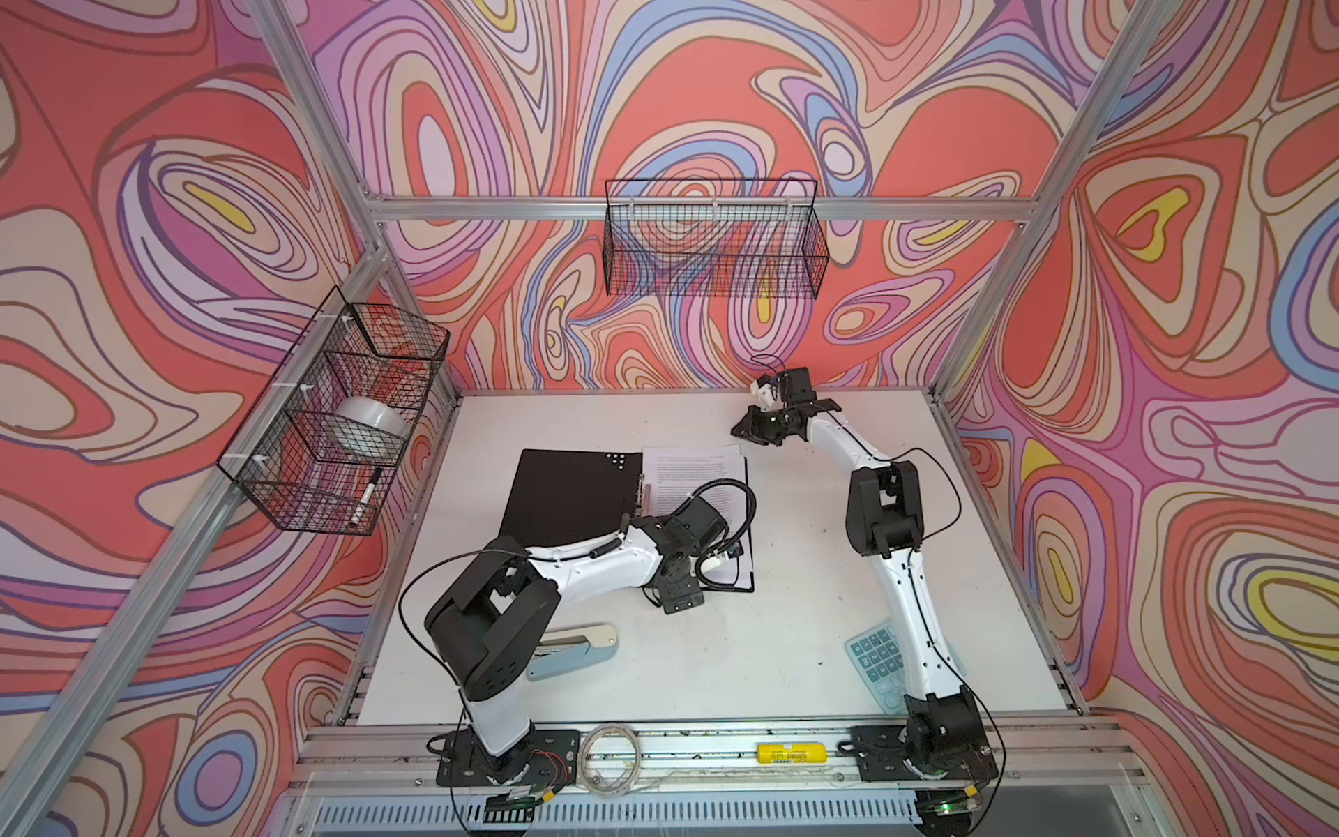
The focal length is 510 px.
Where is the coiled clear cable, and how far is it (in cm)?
(585, 772), 73.2 cm
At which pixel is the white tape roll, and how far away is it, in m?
(372, 411), 0.754 m
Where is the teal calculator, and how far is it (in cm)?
(875, 652), 83.4 cm
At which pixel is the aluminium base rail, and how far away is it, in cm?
(1049, 754), 76.7 cm
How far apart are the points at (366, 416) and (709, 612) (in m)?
0.629
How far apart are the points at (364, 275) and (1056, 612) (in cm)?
135.5
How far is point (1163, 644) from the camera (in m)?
0.699
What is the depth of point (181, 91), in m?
0.581
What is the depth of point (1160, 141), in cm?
71.4
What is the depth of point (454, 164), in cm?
88.4
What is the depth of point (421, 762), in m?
0.748
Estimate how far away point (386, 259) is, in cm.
96.3
